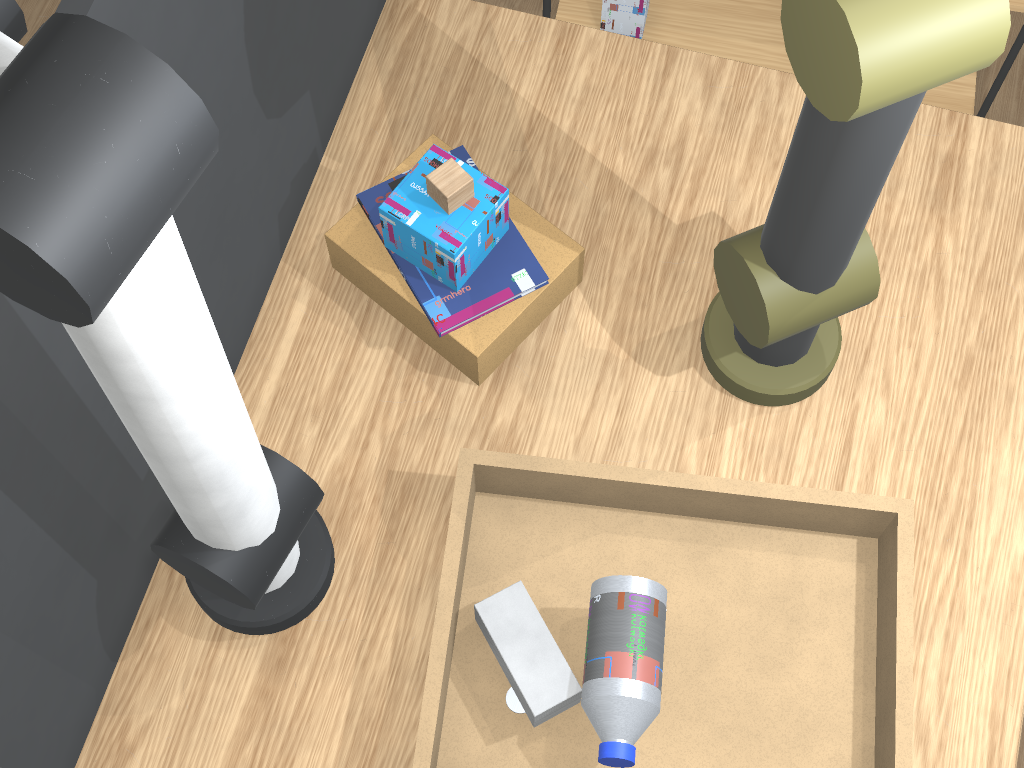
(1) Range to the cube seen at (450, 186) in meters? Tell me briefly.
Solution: I'd say 1.23 m.
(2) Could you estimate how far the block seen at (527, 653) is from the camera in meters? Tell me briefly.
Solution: Approximately 1.19 m.
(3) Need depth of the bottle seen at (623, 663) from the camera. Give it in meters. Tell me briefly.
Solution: 1.14 m or so.
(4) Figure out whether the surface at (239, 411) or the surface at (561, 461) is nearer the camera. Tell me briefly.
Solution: The surface at (239, 411), by the look of it.
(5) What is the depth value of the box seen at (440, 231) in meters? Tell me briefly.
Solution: 1.25 m.
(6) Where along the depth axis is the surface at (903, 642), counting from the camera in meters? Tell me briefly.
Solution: 1.17 m.
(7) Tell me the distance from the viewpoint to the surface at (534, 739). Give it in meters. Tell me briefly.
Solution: Estimated at 1.21 m.
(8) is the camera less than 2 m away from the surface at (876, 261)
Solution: yes
